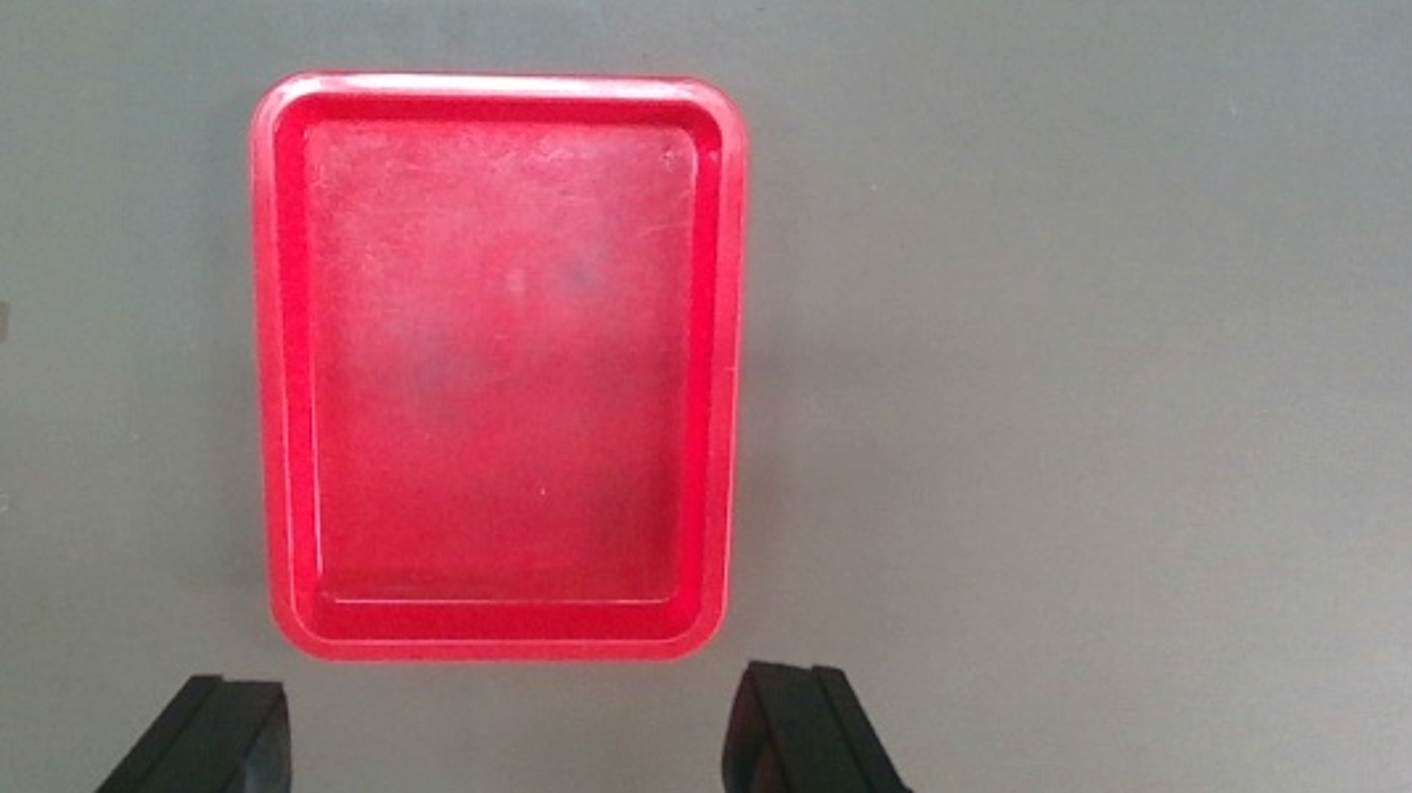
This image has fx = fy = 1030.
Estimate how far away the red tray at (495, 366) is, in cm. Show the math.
True span ≈ 32.9 cm
Edges: (498, 77), (498, 659)
Span in the image = 659 - 77 = 582 px
Depth = focal length · true span / span in the image = 1030 · 32.9 / 582 = 58.2 cm
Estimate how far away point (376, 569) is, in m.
0.614
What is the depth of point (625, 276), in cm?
58.6
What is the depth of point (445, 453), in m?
0.601
